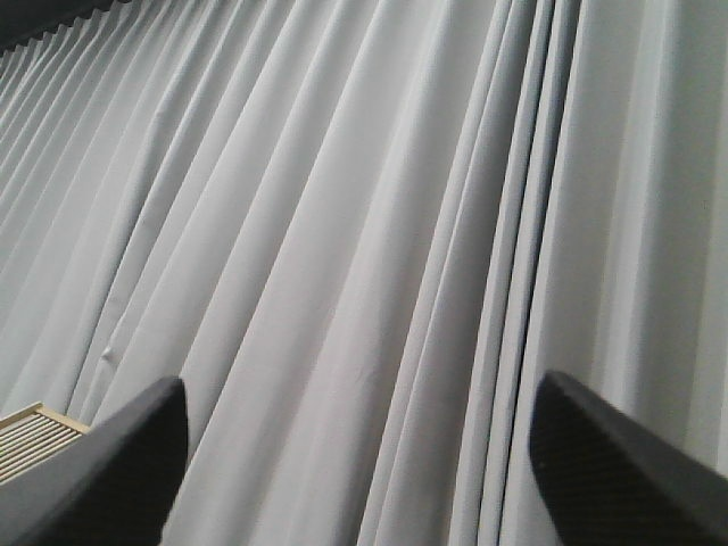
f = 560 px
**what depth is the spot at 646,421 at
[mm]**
591 millimetres

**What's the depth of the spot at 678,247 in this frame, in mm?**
652 millimetres

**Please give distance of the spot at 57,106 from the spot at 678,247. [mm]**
2084 millimetres

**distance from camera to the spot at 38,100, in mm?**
2159 millimetres

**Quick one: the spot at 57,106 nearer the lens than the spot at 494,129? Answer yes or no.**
no

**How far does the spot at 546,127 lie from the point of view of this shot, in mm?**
774 millimetres

